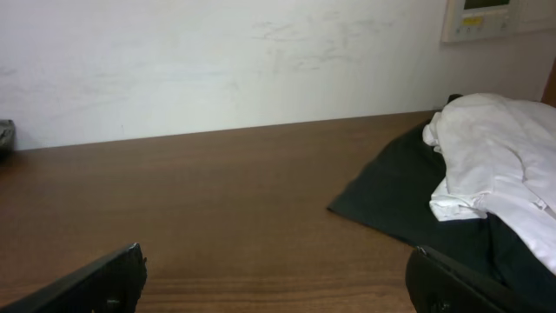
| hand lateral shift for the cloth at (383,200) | Right: 14.0 centimeters. |
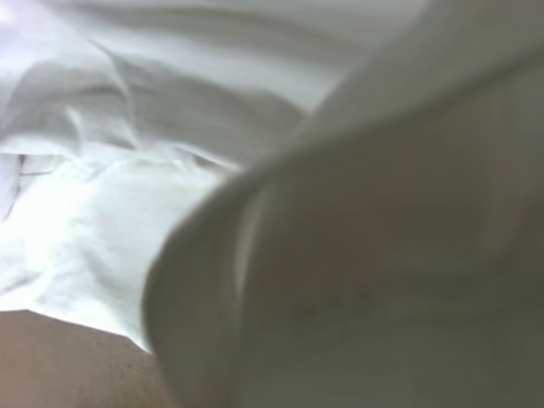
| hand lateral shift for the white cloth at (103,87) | Left: 9.0 centimeters. |
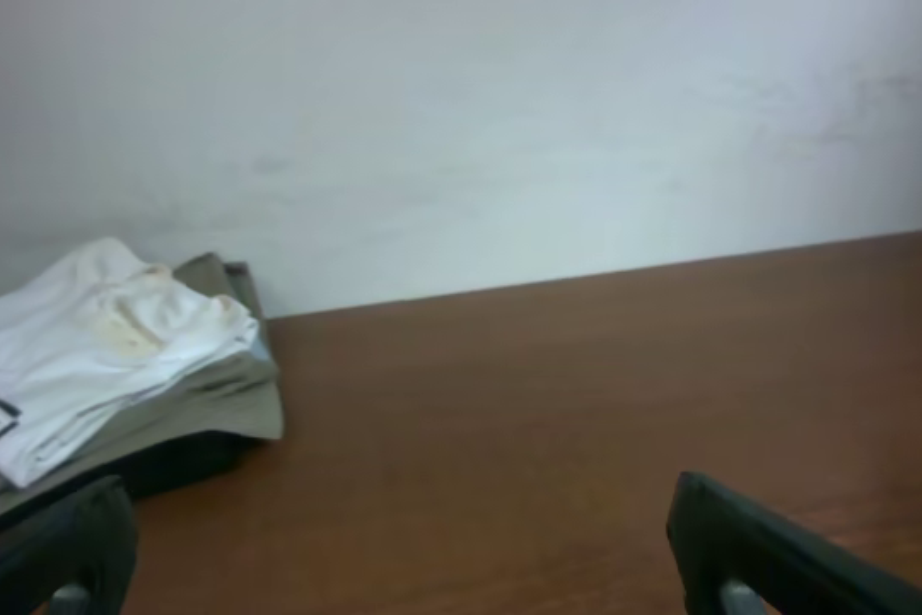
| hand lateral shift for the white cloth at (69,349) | Left: 26.7 centimeters. |
